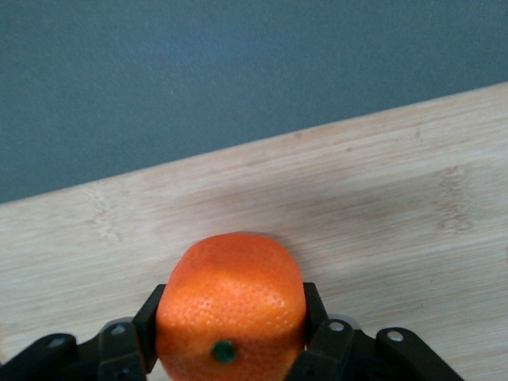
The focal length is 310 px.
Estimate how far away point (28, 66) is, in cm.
16.5
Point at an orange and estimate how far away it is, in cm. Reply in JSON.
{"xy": [230, 321], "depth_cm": 11.2}
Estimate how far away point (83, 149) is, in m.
0.173
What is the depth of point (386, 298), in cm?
17.3
